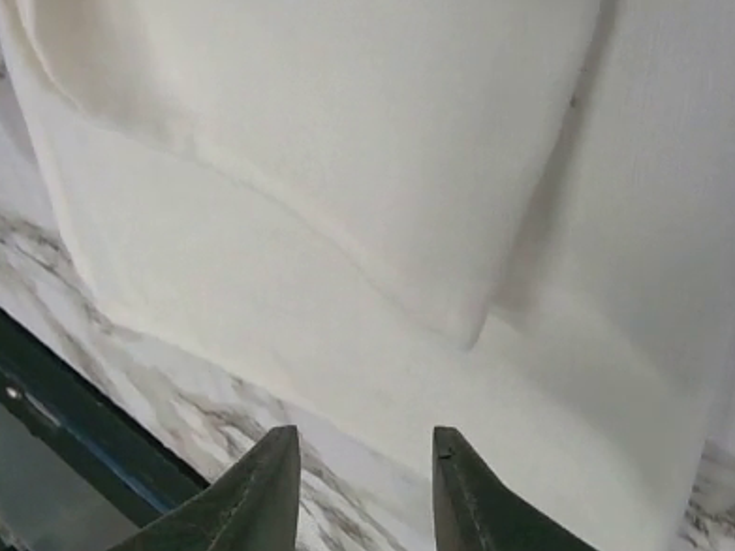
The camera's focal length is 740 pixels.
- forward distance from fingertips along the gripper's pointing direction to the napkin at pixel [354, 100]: 7.8 cm
